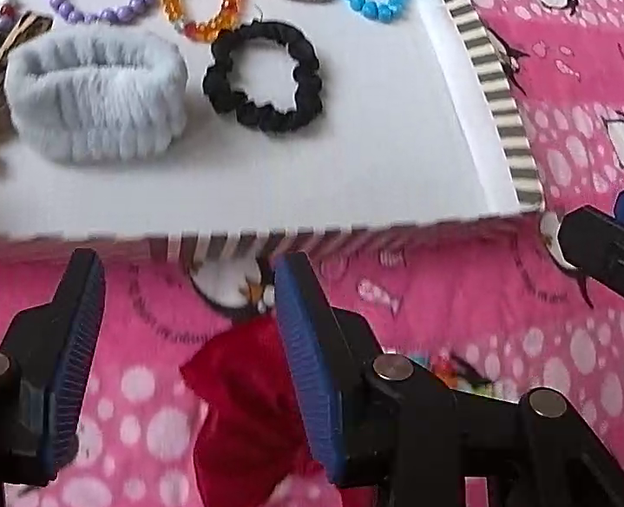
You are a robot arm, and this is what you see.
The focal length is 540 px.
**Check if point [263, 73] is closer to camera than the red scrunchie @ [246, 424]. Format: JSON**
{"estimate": false}

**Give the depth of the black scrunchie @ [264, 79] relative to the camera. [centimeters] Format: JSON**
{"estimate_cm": 27}

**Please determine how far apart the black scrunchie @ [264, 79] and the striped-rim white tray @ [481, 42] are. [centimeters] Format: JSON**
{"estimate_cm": 13}

